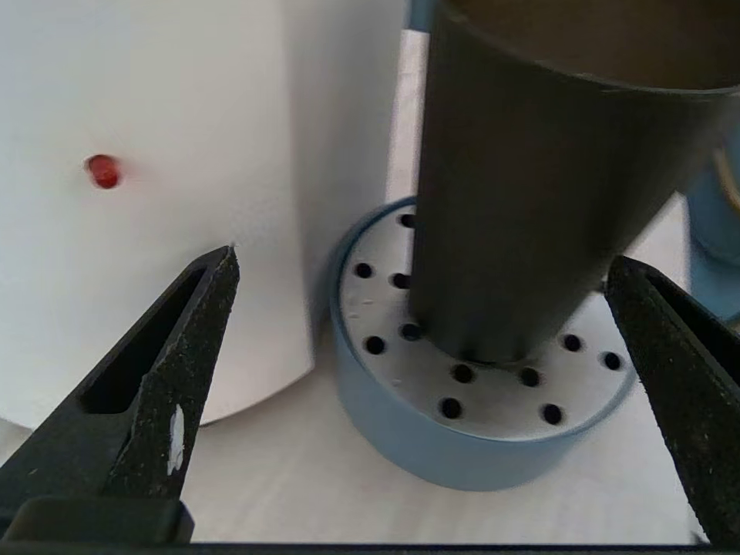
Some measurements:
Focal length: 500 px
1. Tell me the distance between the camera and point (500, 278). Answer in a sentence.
I'd say 144 millimeters.
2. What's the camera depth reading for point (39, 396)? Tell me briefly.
Estimated at 174 millimeters.
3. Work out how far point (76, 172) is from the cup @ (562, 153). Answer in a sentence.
They're about 102 millimeters apart.
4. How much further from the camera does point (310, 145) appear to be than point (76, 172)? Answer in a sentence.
My estimate is 33 millimeters.
